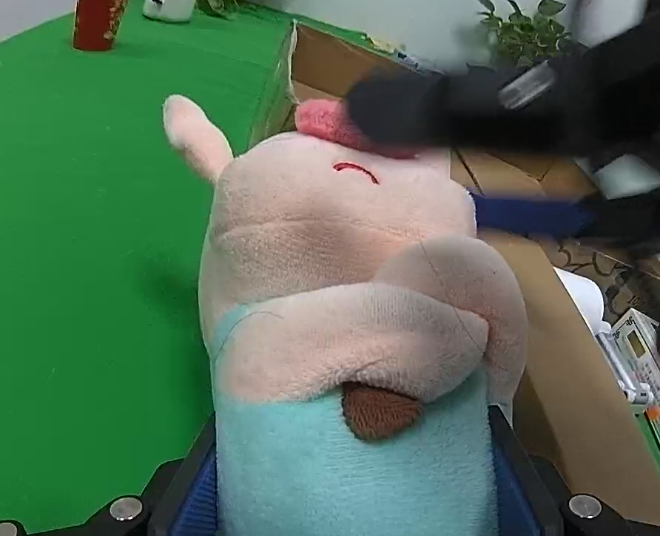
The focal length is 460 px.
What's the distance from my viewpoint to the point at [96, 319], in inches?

8.7 inches

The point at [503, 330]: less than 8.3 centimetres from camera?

no

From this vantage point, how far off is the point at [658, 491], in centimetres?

17.4 centimetres

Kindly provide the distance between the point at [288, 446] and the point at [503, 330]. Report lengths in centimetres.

6.8 centimetres

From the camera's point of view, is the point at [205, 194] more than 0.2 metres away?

yes

